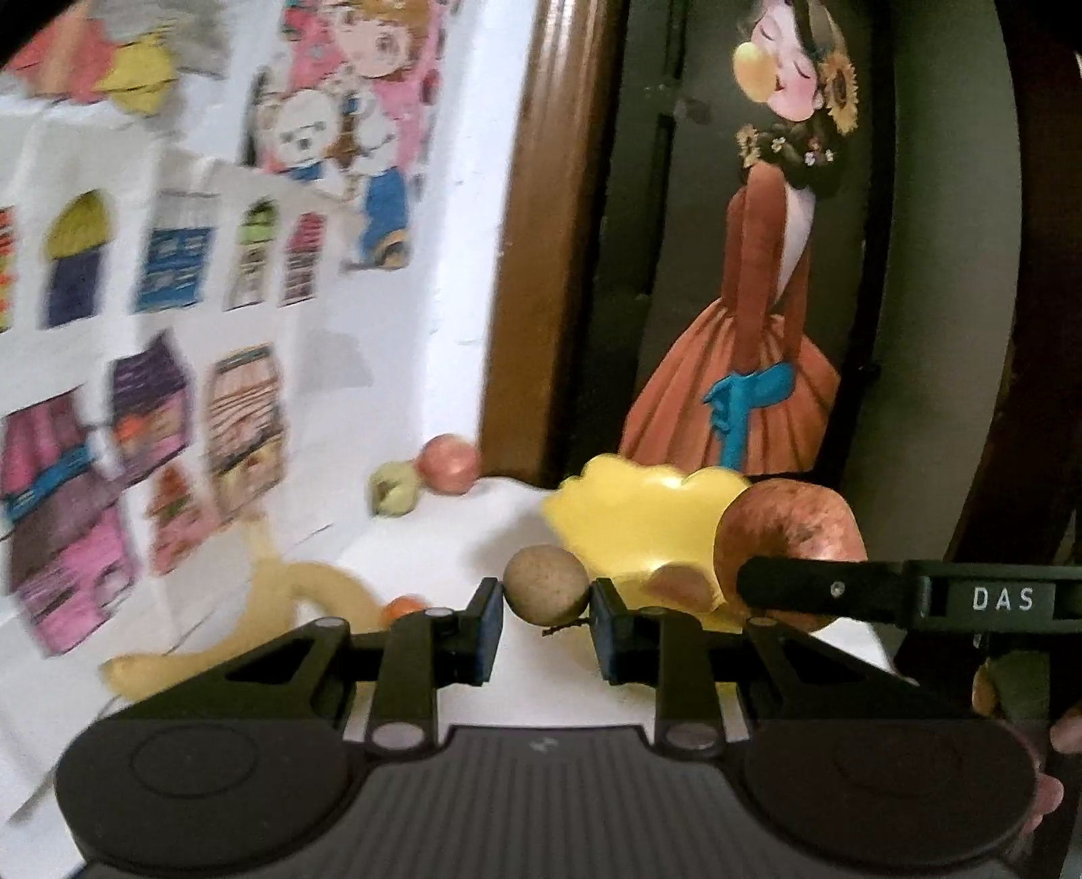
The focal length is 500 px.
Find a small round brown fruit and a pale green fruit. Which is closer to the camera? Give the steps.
Small round brown fruit: pixel (546, 585), depth ≈ 13.8 cm
Pale green fruit: pixel (394, 487), depth ≈ 45.3 cm
Depths: 13.8 < 45.3
Closer to the camera: small round brown fruit
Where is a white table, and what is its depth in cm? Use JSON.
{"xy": [473, 541], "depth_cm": 45.4}
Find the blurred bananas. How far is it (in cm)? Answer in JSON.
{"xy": [262, 603], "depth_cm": 26.1}
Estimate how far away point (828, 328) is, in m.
0.95
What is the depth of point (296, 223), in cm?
26.1
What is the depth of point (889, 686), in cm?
6.0
